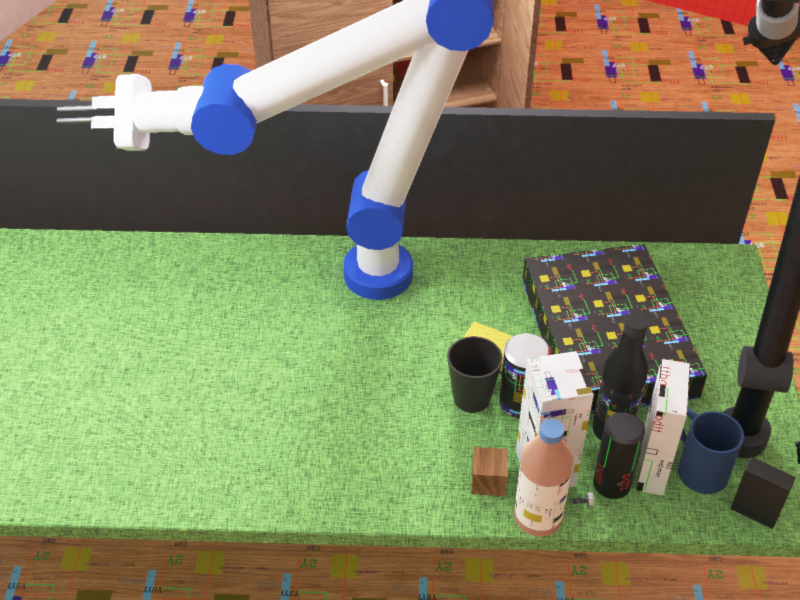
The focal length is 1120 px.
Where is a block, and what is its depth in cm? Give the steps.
Position in the image: (489, 471)
Edges: (488, 494), (490, 448)
Apparent size = √((490 − 488)² + (494 − 448)²) = 46 px
Actual size ≈ 6.4 cm
Distance from the camera = focal length × actual size / apparent size = 1120 × 6.4 / 46 = 155.8 cm
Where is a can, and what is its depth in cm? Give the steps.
Position in the image: (618, 455)
Edges: (599, 450), (637, 460)
Apparent size = √((637 − 599)² + (460 − 450)²) = 39 px
Actual size ≈ 5.1 cm
Distance from the camera = focal length × actual size / apparent size = 1120 × 5.1 / 39 = 146.5 cm
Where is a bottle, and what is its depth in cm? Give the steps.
Position in the image: (543, 481)
Edges: (519, 473), (569, 481)
Apparent size = √((569 − 519)² + (481 − 473)²) = 51 px
Actual size ≈ 6.5 cm
Distance from the camera = focal length × actual size / apparent size = 1120 × 6.5 / 51 = 142.7 cm
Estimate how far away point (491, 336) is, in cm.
173.3
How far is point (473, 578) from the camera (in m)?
2.33
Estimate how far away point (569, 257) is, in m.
1.81
